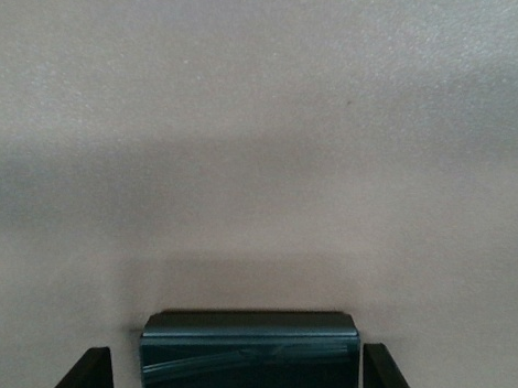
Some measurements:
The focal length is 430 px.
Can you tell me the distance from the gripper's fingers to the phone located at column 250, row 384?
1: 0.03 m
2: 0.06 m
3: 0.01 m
1
